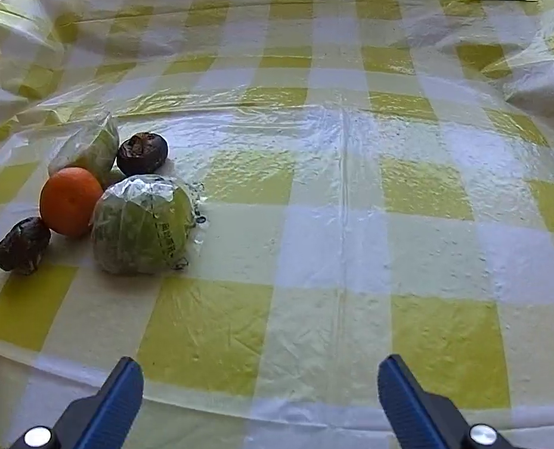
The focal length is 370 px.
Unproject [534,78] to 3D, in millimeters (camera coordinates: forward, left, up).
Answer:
(289, -264, 159)

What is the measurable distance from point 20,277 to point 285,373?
0.172 meters

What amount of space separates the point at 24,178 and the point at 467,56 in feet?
1.541

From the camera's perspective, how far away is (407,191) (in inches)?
8.47

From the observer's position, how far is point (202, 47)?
42.2 cm

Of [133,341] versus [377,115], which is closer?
[133,341]

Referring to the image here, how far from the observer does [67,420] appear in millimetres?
70

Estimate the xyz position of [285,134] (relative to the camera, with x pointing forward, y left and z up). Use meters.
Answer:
(0.265, -0.007, 0.067)

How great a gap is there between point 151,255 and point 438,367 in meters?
0.143

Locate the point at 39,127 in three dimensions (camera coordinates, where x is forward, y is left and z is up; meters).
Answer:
(0.330, 0.255, 0.114)

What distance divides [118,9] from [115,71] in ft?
0.435

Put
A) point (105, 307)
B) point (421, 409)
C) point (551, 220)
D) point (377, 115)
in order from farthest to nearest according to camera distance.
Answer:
1. point (377, 115)
2. point (551, 220)
3. point (105, 307)
4. point (421, 409)

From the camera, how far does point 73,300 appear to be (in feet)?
0.565

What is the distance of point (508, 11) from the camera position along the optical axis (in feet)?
1.110

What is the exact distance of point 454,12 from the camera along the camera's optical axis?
37.1 cm

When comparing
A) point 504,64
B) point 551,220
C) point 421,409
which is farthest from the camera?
point 504,64

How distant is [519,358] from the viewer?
0.135 metres

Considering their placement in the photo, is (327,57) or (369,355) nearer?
(369,355)

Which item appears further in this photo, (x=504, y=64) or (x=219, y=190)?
(x=504, y=64)

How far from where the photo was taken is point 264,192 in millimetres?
221

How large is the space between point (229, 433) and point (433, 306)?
0.350 feet

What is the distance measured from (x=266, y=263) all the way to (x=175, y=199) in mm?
55

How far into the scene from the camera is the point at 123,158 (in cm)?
23.1
